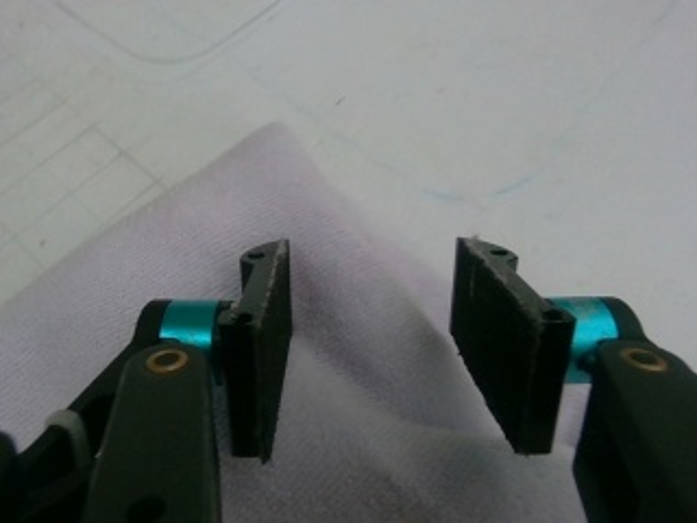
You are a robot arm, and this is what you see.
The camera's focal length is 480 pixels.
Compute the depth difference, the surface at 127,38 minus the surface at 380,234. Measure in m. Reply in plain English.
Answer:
It's 0.038 m deeper.
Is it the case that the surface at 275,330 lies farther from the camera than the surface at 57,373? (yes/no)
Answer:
No
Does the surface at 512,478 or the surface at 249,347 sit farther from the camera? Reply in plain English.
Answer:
The surface at 512,478 is deeper.
